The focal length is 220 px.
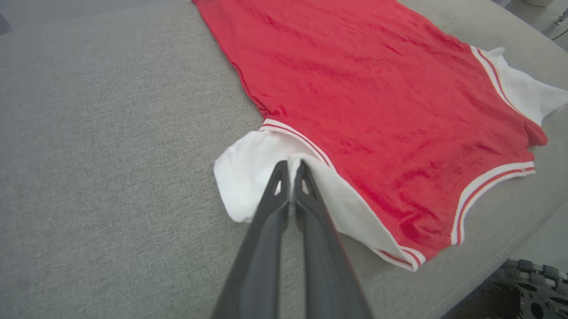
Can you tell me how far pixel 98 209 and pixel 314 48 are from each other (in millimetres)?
256

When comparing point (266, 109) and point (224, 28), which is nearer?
point (266, 109)

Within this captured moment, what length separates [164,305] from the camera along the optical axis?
129 millimetres

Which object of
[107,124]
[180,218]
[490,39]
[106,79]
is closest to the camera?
[180,218]

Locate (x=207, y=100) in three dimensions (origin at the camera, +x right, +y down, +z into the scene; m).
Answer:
(-0.071, -0.049, 0.202)

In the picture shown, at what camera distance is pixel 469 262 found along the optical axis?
17.1cm

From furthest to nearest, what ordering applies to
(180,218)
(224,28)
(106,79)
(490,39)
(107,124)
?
(490,39), (224,28), (106,79), (107,124), (180,218)

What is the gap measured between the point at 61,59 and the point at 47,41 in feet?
0.159

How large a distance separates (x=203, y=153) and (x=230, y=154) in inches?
0.90

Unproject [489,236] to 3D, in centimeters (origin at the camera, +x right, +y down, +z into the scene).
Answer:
(18.3, 7.5, 18.2)

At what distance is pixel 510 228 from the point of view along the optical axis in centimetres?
18.7

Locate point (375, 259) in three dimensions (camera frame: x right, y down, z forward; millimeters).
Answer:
(69, 81, 160)

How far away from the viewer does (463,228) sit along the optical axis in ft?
0.588

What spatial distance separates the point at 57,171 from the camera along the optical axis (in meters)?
0.155

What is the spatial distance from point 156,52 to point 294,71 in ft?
0.492

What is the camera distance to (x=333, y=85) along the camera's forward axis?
22.9 cm

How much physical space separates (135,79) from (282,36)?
0.545 feet

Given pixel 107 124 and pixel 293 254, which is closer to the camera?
pixel 293 254

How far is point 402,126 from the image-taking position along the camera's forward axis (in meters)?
0.214

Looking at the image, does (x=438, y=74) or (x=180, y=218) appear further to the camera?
(x=438, y=74)

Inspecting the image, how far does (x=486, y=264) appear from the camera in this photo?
0.563 ft

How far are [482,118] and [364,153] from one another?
165 millimetres

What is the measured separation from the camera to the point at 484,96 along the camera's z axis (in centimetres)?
25.0
